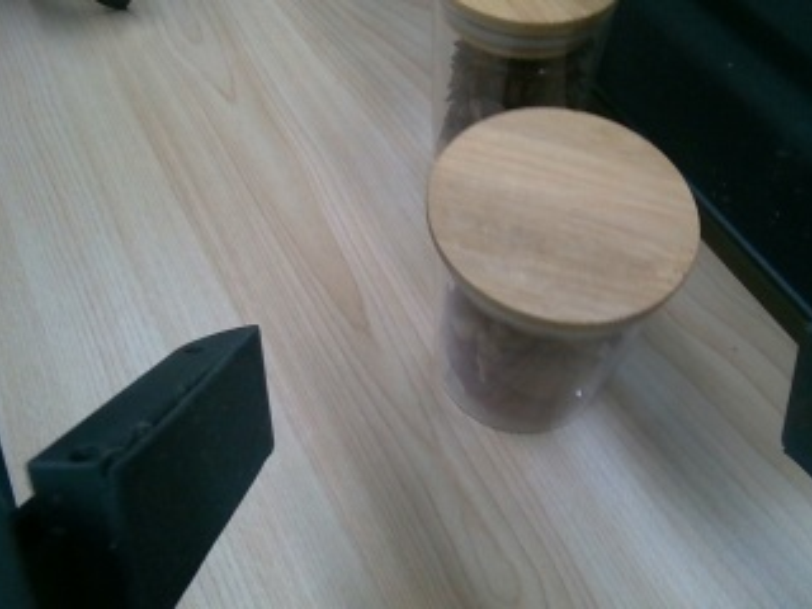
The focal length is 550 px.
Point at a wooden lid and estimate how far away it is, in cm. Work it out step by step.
Location: (562, 211)
Endpoints: (440, 160), (681, 281)
Apparent span = √((681 - 440)² + (281 - 160)²) = 270 px
Actual span ≈ 6.5 cm
Distance from the camera = focal length × actual span / apparent span = 550 × 6.5 / 270 = 13.2 cm
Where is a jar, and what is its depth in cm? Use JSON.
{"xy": [516, 49], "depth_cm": 17.7}
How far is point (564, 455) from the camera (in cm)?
19.1
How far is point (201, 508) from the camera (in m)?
0.068
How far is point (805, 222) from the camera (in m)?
0.231
